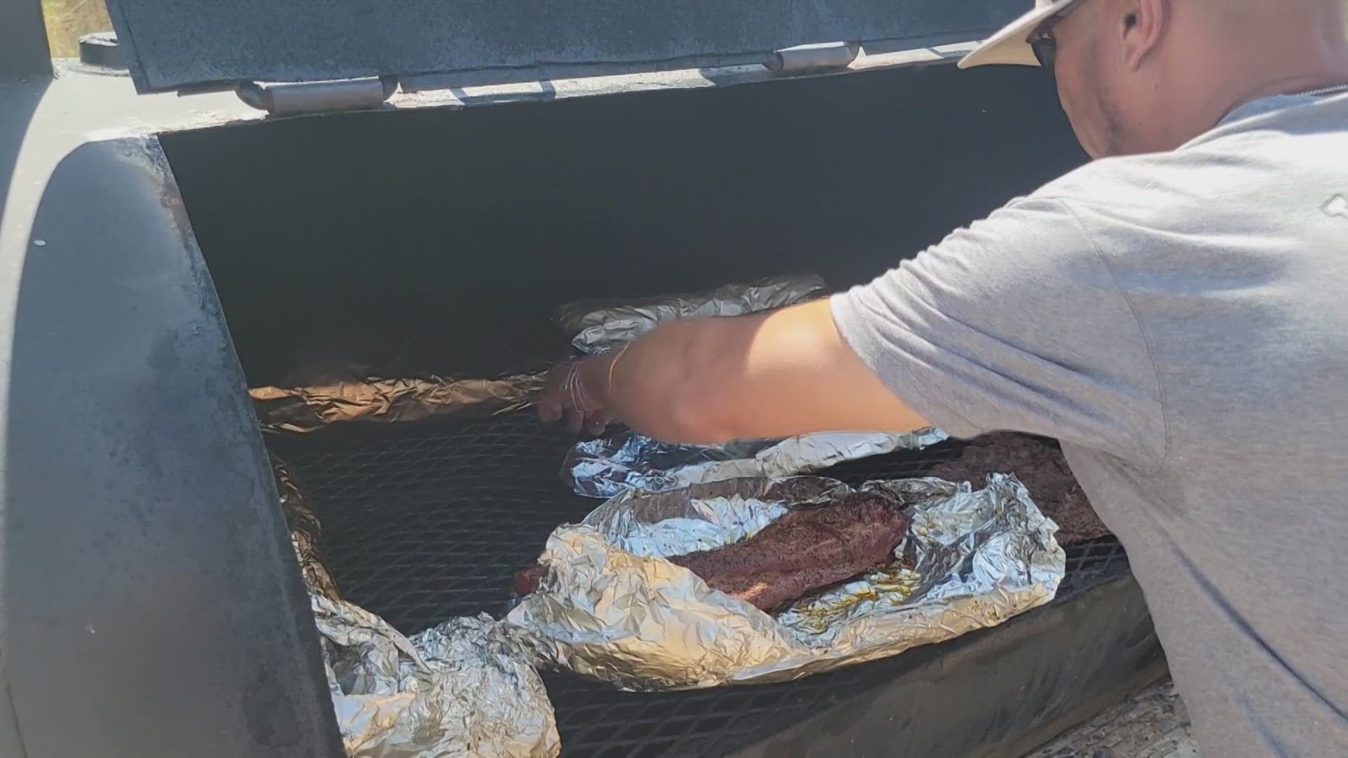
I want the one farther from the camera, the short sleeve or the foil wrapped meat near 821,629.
The foil wrapped meat

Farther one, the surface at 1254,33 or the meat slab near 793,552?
The meat slab near 793,552

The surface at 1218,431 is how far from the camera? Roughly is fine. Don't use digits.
Eighty-five centimetres

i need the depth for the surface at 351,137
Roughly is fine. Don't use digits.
One hundred twenty-three centimetres

